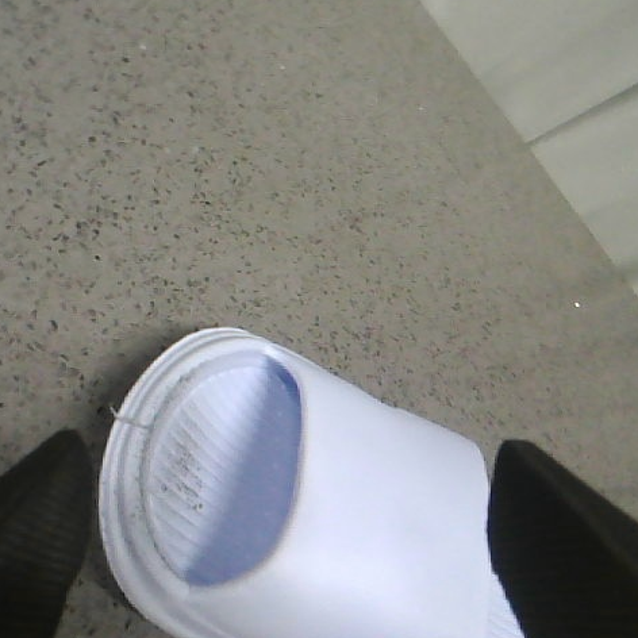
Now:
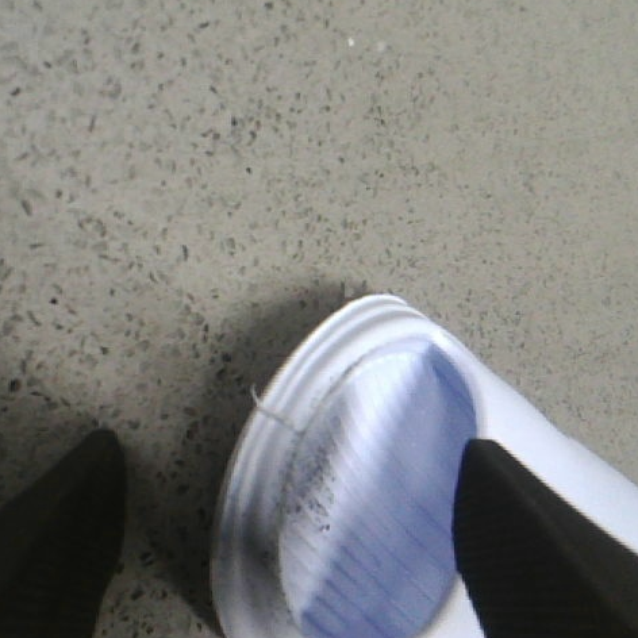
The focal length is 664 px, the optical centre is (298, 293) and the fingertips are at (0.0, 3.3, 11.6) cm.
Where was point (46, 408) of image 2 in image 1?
out of view
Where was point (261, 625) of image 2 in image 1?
[144, 572]
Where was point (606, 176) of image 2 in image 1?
[431, 207]
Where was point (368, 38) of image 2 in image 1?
[182, 145]
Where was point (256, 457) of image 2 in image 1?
[118, 452]
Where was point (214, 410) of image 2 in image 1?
[98, 437]
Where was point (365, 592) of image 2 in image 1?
[236, 549]
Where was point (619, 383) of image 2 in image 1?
[487, 372]
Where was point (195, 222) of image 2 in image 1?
[58, 302]
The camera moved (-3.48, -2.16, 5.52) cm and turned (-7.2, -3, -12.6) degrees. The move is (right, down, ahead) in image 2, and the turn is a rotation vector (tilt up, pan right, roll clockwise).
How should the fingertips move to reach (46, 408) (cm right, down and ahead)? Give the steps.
Same point in image 1: out of view, so can't triangulate
Estimated depth ≈ 12.4 cm
Right of the camera = (x - centre x) · depth / focal length = (46 - 298) · 12.4 / 664 = -4.7 cm
Down from the camera = (y - centre y) · depth / focal length = (408 - 293) · 12.4 / 664 = 2.1 cm
From the fingertips = (right, down, depth) - fingertips = (-4.7, 2.1, 12.4) - (0.0, 3.3, 11.6) = (-4.7, -1.2, 0.8) cm
Is that point where the fingertips would close? maybe
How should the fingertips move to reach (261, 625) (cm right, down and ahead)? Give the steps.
Same point in image 1: (144, 572)
Lens distortion: small
With the camera's turn undone = (144, 572) rotated by (7.2, 3, 12.6) degrees = (140, 442)
Disparity in y = 442 - 625 = -183 px
Pixels from centre = 442 - 293 = 149 px
Depth = (focal length · move down - pixels from centre · move ahead) / disparity = (664 · (-2.16) - 149 · 5.52) / (-183) = (-1434.24 - 822.48) / (-183) = -2256.72 / (-183) = 12.3 cm
Right of the camera = (x - centre x) · depth / focal length = (261 - 298) · 12.3 / 664 = -0.7 cm
Down from the camera = (y - centre y) · depth / focal length = (625 - 293) · 12.3 / 664 = 6.2 cm
From the fingertips = (right, down, depth) - fingertips = (-0.7, 6.2, 12.3) - (0.0, 3.3, 11.6) = (-0.7, 2.9, 0.7) cm
Is that point where the fingertips would close? no
